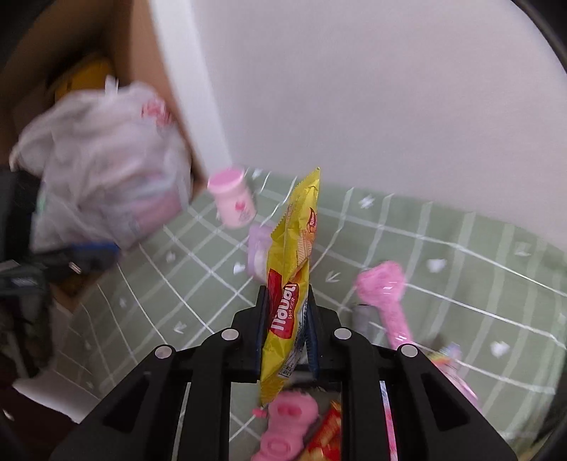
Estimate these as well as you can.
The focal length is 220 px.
Does the pink pig-shaped toy appear to the left or to the right of the pink lollipop-shaped wrapper near (x=385, y=287) in the frame?
Answer:
left
The pink lollipop-shaped wrapper near (x=385, y=287): which way does the lilac packet have to move to get there, right or left?
Answer:
right
The lilac packet is the destination. Which way should the green checked cloth near (x=461, y=284) be pushed: left or right?
Answer:
left
From the viewpoint of the camera, is the green checked cloth near (x=461, y=284) to the right or left of the wafer wrapper near (x=289, y=284)?
Answer:
right
